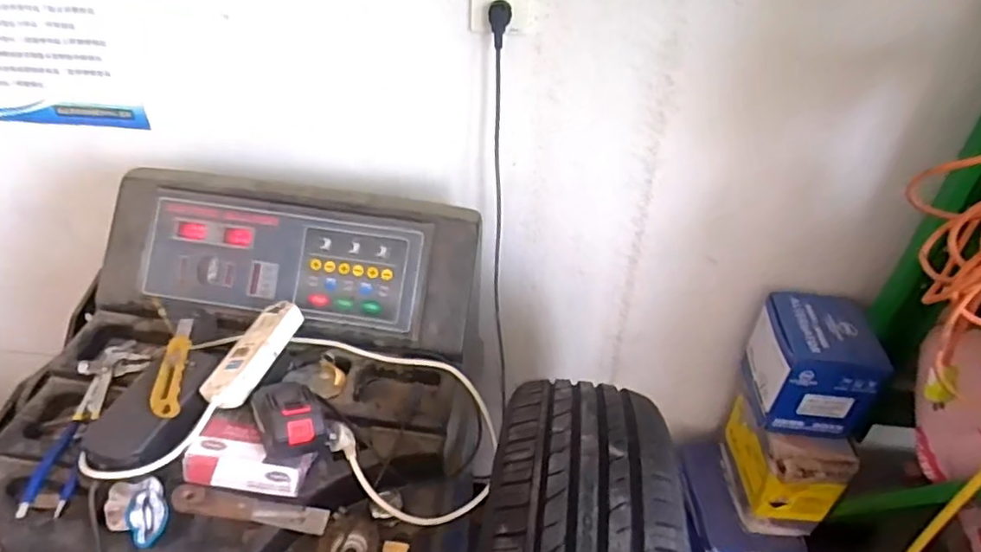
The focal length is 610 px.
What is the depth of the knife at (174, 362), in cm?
81.4
